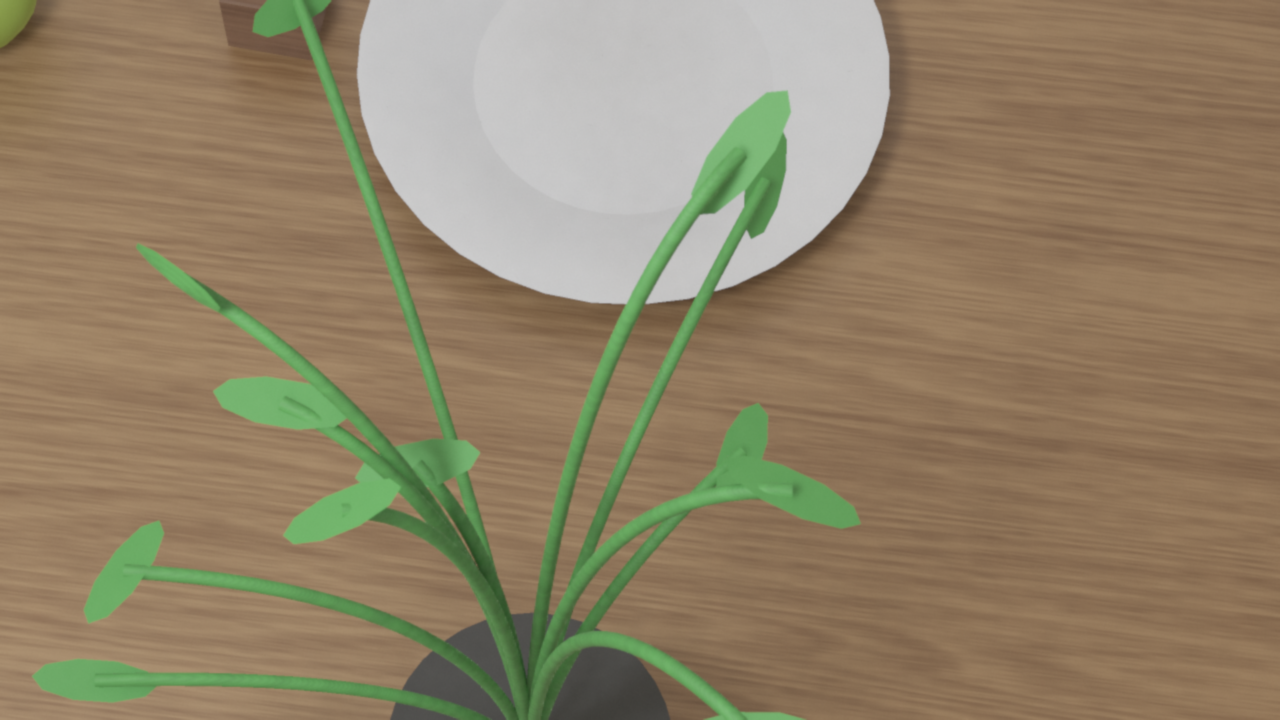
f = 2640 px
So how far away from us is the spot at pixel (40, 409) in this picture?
964 mm

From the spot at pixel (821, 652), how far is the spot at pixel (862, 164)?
190 mm

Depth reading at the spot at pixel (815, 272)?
997 mm

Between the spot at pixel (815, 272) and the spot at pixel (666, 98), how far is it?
92 mm

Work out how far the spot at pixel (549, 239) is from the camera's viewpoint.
986 mm

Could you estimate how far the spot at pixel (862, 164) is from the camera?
998 mm

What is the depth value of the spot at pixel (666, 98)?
1022 mm

